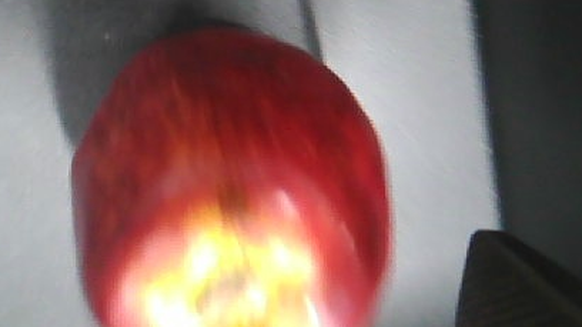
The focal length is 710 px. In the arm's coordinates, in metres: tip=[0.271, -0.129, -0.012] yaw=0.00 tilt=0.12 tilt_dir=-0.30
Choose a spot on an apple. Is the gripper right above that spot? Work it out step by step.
Apple: pixel (233, 204)
Where the gripper would land: (216, 249)
Gap right in the image ≈ 0.003 m
Gap up in the image ≈ 0.008 m
Image right, in the arm's axes = (cos(yaw), sin(yaw)) = (cos(0.00), sin(0.00)) = (1.000, 0.000)
Image up, in the arm's axes = (-sin(yaw), cos(yaw)) = (0.000, 1.000)
Move = gap right × image right + gap up × image up = 0.003 × (1.000, 0.000) + 0.008 × (0.000, 1.000) = (0.003, 0.008) m
New position = tip + move = (0.271, -0.129) + (0.003, 0.008) = (0.274, -0.121) m
Length of the move = √(0.003² + 0.008²) = 0.009 m
Lined up (within 0.02 m)? 0.009 < 0.02, so yes
